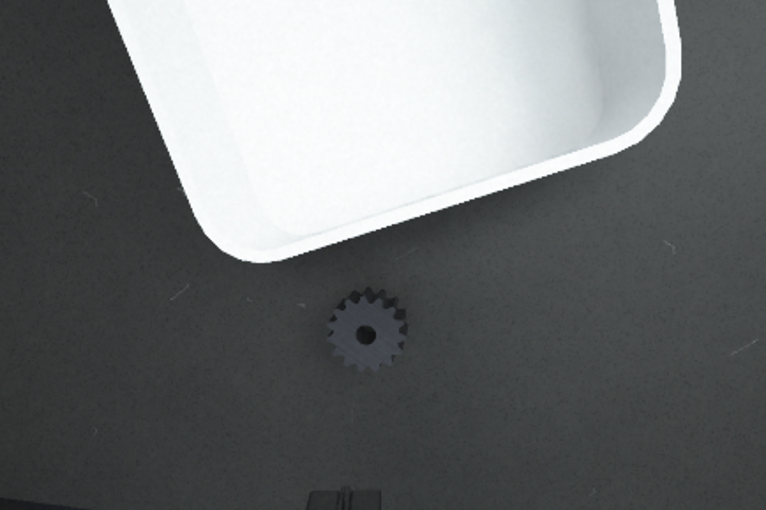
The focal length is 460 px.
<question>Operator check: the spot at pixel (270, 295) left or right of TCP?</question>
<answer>left</answer>
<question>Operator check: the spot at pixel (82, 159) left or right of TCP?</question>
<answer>left</answer>
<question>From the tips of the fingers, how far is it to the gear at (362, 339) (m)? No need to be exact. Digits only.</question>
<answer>0.10</answer>
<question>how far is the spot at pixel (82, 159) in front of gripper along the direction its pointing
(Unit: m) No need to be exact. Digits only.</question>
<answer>0.12</answer>
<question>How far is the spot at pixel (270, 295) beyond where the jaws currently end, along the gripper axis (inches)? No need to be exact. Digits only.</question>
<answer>4</answer>
